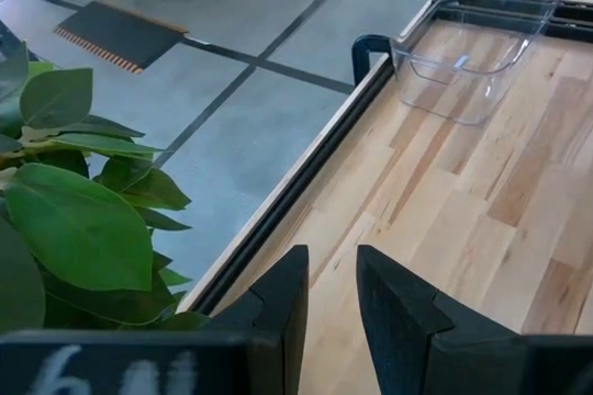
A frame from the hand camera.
Robot, is the leafy potted plant under 0.11 m from your finger tips? Reply YES or NO.

YES

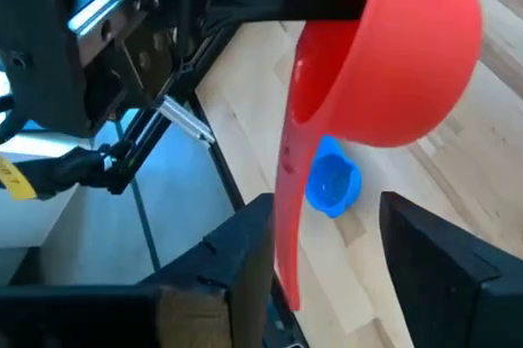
Robot, is the red cup under 0.02 m from your finger tips? Reply YES or NO.

NO

